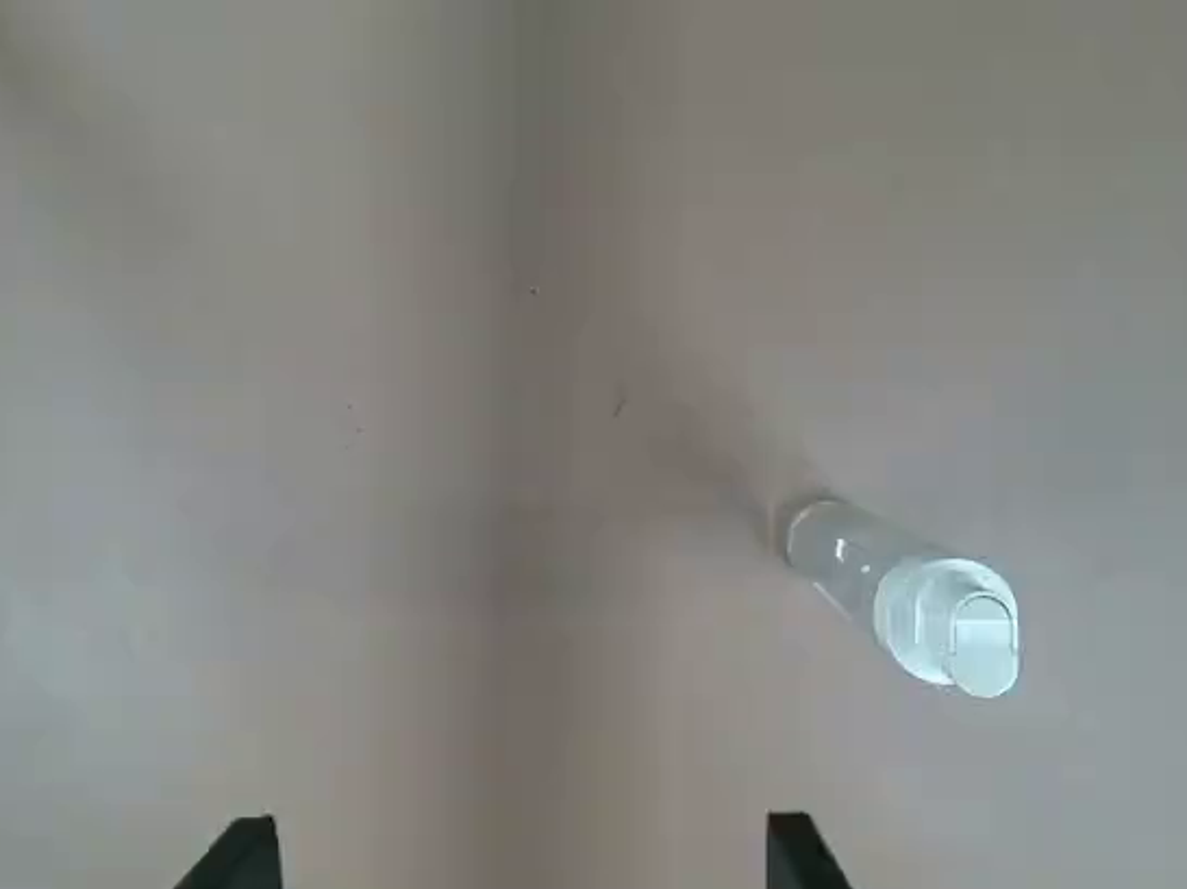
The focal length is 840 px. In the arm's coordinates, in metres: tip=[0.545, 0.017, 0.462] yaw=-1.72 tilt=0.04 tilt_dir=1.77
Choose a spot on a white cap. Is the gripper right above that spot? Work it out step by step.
White cap: at (944, 609)
Going straight down, the gripper lands at: (593, 518)
Offset right in the picture ≈ 0.159 m
Offset up in the picture ≈ -0.011 m
Picture right, in the arm's axes = (cos(yaw), sin(yaw)) = (cos(-1.72), sin(-1.72)) = (-0.149, -0.989)
Picture up, in the arm's axes = (-sin(yaw), cos(yaw)) = (0.989, -0.149)
Move = offset right × picture right + offset up × picture up = 0.159 × (-0.149, -0.989) + (-0.011) × (0.989, -0.149) = (-0.035, -0.156) m
Target = tip + move = (0.545, 0.017) + (-0.035, -0.156) = (0.510, -0.139) m
Distance to move = √((-0.035)² + (-0.156)²) = 0.160 m
Lined up (within 0.02 m)? 0.160 ≥ 0.02, so no
